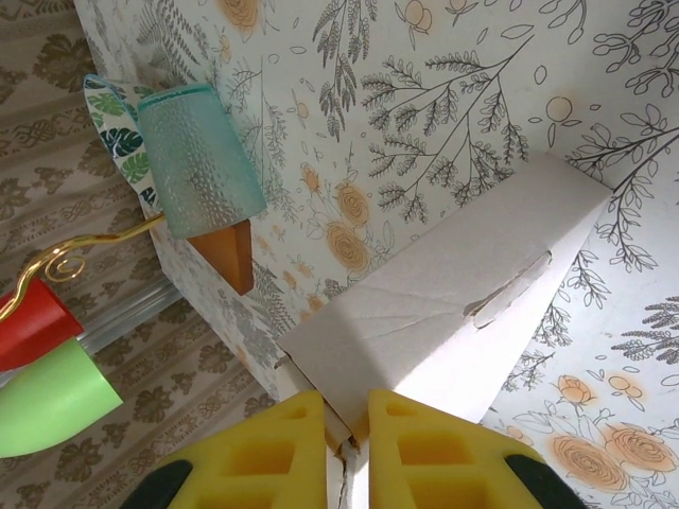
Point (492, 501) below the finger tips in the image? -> Yes.
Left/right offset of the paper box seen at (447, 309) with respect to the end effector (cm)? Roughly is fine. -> Just about 3 centimeters to the right.
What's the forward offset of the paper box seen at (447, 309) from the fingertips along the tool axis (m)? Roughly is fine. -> Approx. 0.03 meters.
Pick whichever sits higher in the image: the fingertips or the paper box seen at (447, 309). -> The paper box seen at (447, 309) is higher in the image.
